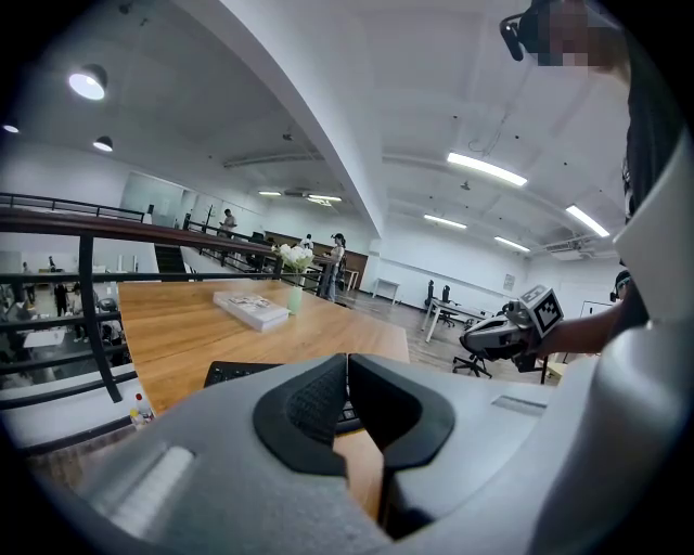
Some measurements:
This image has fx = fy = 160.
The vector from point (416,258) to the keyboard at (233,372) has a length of 5.70 m.
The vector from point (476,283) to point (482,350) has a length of 6.08 m.
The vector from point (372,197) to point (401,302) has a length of 3.55 m.
